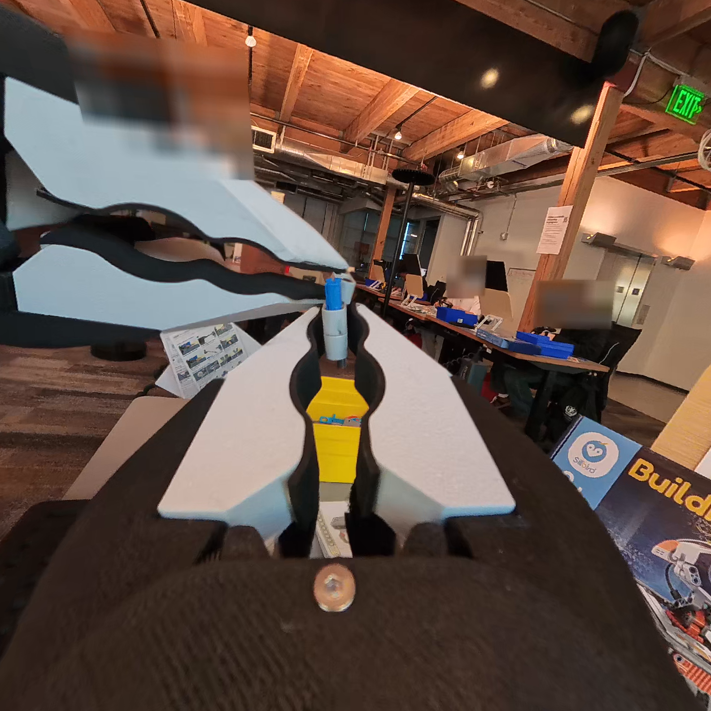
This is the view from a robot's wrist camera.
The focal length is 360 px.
I'd like the distance from the camera to the point at x=233, y=423. (Unit: centimeters) Roughly is fine. approximately 8 centimeters
Judging by depth only, is the point at x=263, y=349 nearer to the viewer than the point at x=26, y=414? (yes/no) yes
How far apart, point to point, are the point at x=401, y=449 and the point at x=233, y=423 (centimeters)? Roughly is fine. approximately 4 centimeters
Please determine how far apart the point at x=251, y=216 and the point at x=263, y=349 are. (Unit: centimeters) Roughly is fine. approximately 4 centimeters
